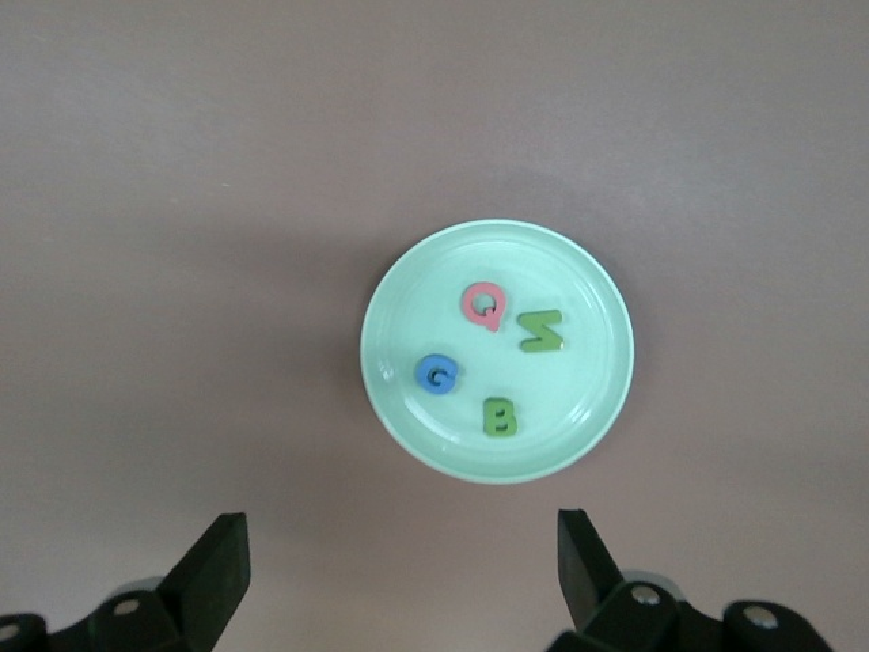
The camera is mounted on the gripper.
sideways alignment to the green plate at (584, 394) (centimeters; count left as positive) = -13
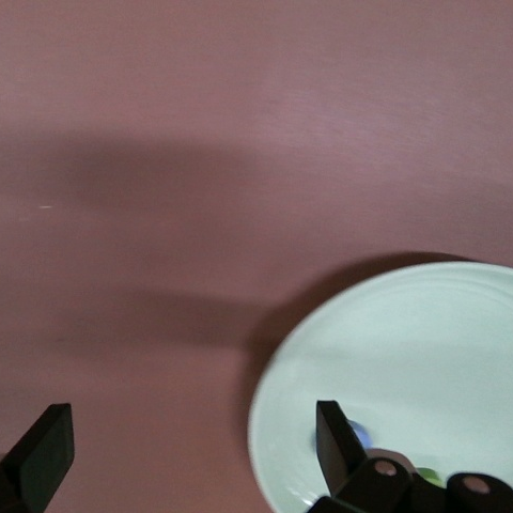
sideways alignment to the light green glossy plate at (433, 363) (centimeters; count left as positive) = -13
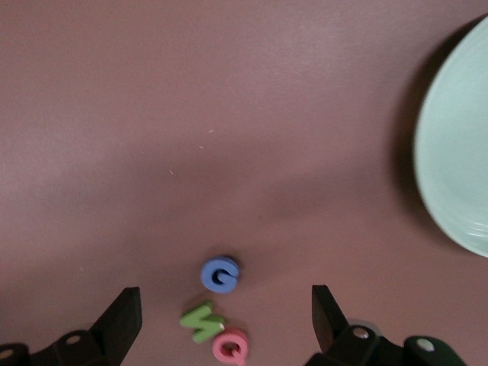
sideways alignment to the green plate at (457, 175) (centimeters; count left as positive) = -18
